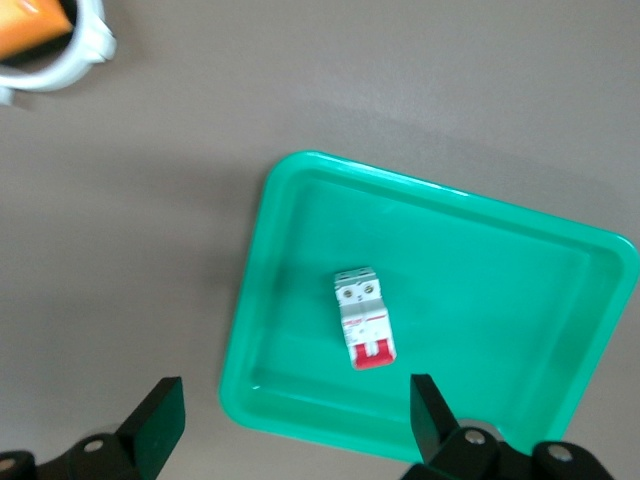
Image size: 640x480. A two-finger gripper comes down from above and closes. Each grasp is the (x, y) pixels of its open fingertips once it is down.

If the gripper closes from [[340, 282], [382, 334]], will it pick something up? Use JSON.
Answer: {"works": false, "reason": "finger_hits_object"}

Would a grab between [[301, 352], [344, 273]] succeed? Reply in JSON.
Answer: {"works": false, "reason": "slips"}

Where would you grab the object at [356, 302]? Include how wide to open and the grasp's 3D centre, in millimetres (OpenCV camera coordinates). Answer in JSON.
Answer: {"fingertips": [[330, 322], [396, 307]], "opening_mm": 57, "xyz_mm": [34, 62, 326]}

